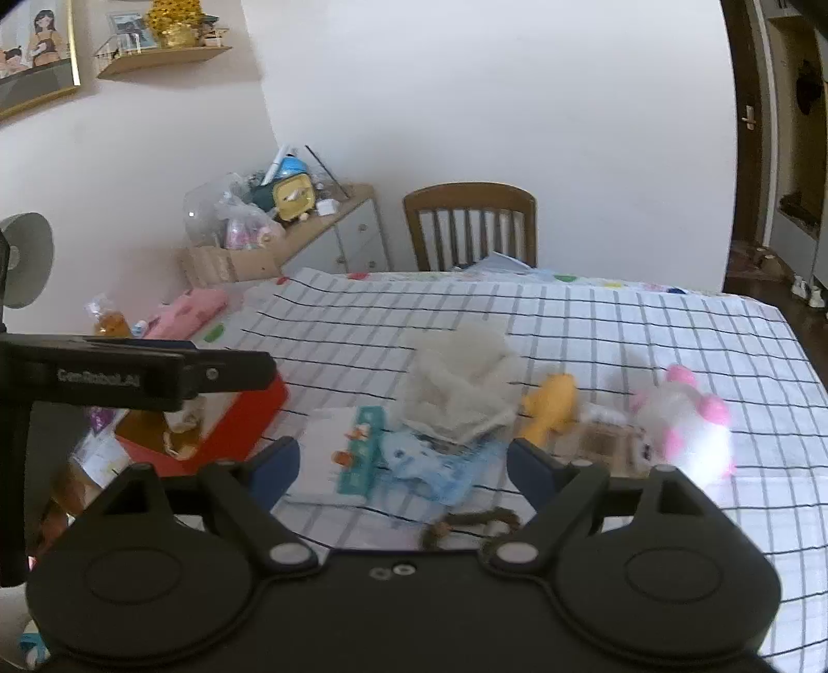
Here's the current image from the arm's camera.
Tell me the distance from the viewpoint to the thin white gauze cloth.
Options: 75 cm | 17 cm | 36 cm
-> 36 cm
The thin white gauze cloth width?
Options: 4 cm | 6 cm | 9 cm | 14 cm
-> 14 cm
